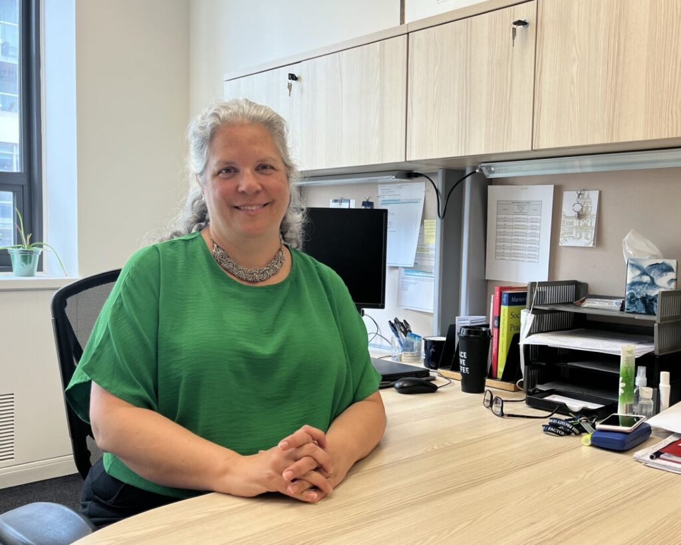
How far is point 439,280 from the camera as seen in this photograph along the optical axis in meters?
2.13

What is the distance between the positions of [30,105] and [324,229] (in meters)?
2.04

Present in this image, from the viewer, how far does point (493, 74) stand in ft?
5.43

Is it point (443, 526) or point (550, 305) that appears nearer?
point (443, 526)

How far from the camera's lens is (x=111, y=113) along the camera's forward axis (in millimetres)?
3184

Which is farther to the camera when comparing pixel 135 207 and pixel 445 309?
pixel 135 207

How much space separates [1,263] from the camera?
3.21 metres

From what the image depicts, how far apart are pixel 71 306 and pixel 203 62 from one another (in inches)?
91.6

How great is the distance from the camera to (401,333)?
7.26 ft

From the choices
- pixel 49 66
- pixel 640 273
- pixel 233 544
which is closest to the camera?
pixel 233 544

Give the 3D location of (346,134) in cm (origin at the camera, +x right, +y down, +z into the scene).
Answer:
(2, -45, 207)

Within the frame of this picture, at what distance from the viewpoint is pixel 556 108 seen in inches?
60.2

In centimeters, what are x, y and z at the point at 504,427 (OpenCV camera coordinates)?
(37, 35, 142)

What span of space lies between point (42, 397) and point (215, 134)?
2159 millimetres

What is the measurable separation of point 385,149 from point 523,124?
0.48 meters

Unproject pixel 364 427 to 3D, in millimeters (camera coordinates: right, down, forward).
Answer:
(48, 306, 1244)

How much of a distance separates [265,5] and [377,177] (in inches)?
49.1

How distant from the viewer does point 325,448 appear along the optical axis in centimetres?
107

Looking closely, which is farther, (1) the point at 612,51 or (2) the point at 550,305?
(2) the point at 550,305

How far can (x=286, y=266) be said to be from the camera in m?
1.42

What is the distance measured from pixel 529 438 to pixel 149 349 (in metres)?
0.80

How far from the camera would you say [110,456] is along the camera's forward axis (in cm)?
124

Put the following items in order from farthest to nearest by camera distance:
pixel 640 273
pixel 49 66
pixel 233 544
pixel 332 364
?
1. pixel 49 66
2. pixel 640 273
3. pixel 332 364
4. pixel 233 544
